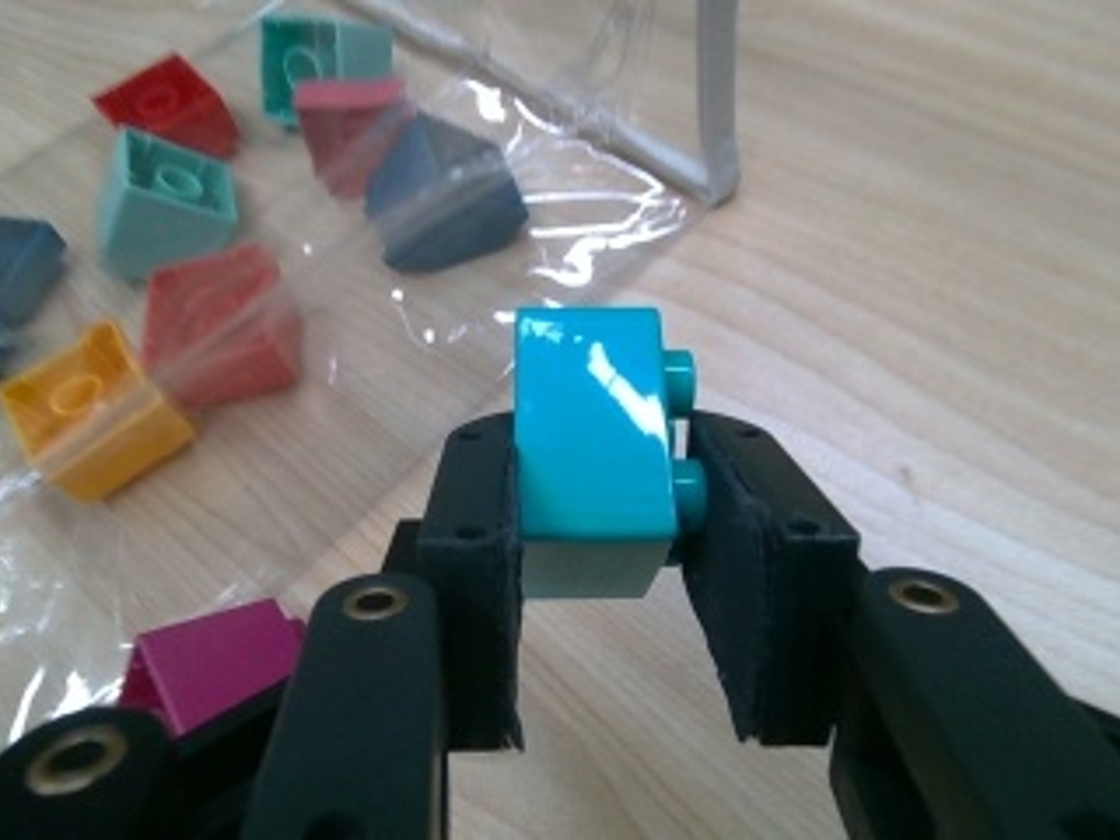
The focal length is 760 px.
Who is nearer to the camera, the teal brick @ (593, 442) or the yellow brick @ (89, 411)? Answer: The teal brick.
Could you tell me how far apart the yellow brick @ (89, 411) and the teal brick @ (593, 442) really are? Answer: Around 14.4 cm.
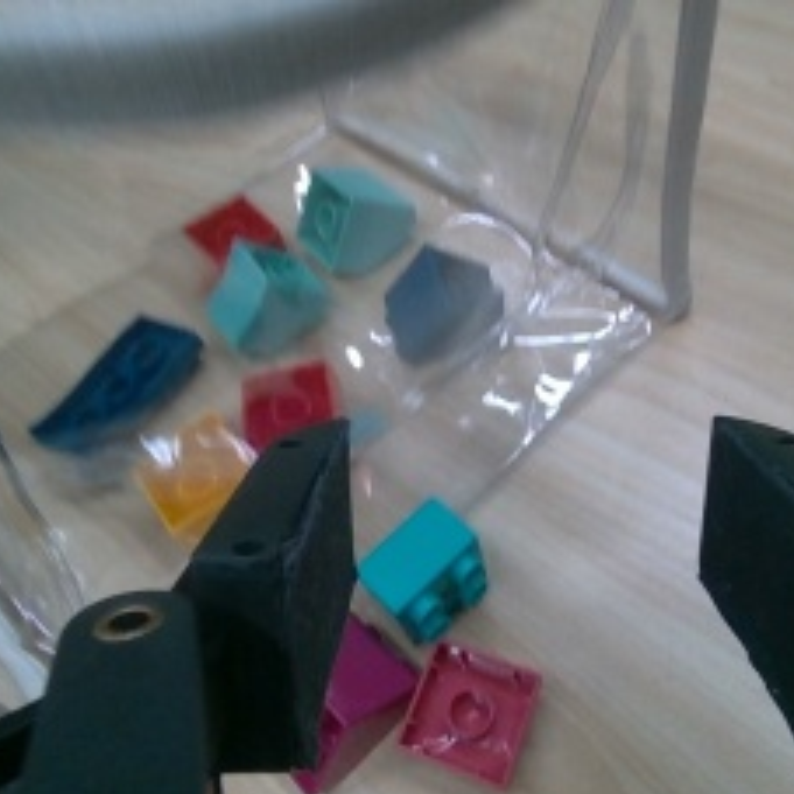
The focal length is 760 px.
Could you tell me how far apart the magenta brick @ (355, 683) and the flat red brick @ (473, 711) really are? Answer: Around 3.4 cm.
